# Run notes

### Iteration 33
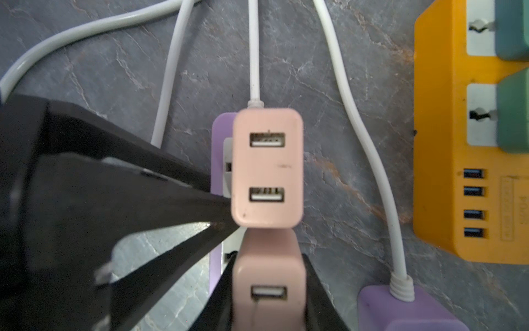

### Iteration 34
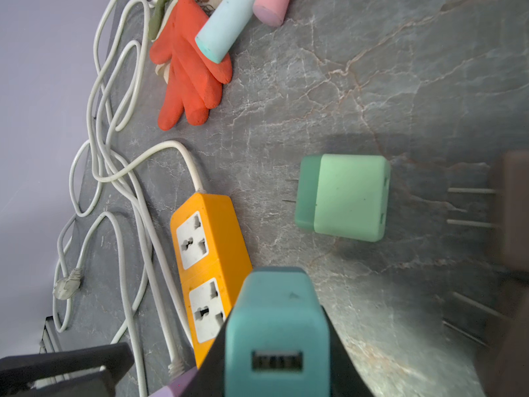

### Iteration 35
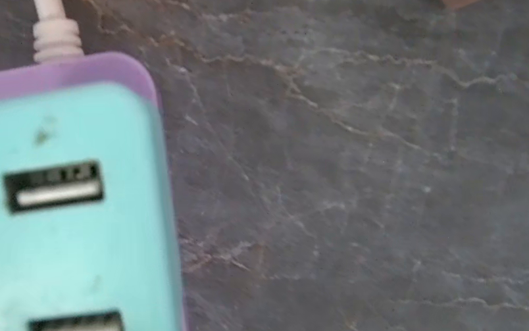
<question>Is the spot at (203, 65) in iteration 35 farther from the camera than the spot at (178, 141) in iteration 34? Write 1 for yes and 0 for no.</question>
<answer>0</answer>
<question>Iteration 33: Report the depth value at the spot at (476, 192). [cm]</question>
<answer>11</answer>
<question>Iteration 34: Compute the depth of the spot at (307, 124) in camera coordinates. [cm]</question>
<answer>16</answer>
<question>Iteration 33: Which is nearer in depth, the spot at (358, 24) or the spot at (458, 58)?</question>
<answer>spot at (458, 58)</answer>
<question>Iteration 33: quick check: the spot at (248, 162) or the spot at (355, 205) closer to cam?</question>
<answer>spot at (248, 162)</answer>
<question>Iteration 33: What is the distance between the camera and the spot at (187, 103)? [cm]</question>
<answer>15</answer>
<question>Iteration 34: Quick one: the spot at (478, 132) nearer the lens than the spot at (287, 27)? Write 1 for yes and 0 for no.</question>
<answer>1</answer>
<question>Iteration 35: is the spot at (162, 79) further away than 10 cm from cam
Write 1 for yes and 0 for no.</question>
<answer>1</answer>
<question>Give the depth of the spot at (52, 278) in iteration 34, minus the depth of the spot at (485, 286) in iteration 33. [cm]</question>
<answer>39</answer>
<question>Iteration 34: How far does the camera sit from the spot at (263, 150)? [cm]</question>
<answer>18</answer>
